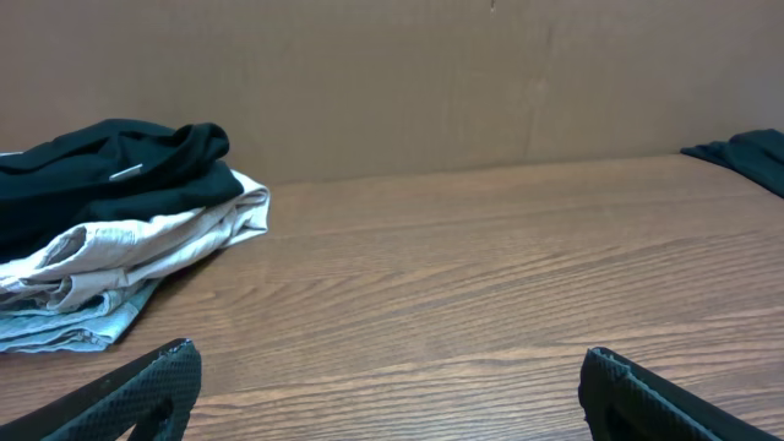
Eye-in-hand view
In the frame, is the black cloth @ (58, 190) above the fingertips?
yes
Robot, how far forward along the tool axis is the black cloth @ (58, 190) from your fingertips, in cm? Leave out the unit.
22.6
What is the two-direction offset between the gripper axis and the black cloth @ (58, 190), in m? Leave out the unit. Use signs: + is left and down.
0.271, 0.046
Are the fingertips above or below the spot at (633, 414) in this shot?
above
